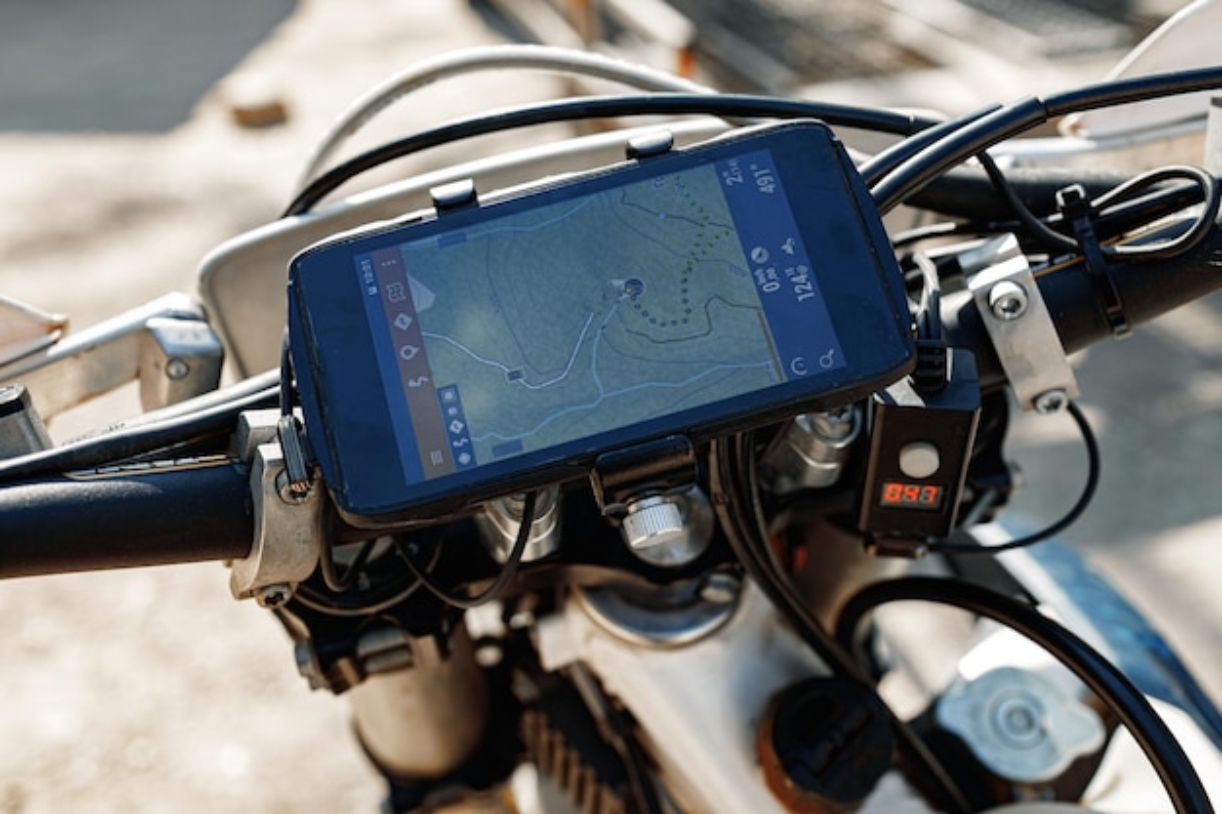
[request] Quick check: width of the smartphone?
[reply] 0.071 m
[request] Quick check: width of the metal spacer near (1019, 325)?
[reply] 0.017 m
[request] What would a ruler say the metal spacer near (1019, 325) is, lengthwise?
[reply] 0.049 m
[request] Along its longest axis, how long is the smartphone?
[reply] 0.157 m
[request] Tell me how far into the scene the smartphone sits, measured from the camera.
[reply] 0.466 m
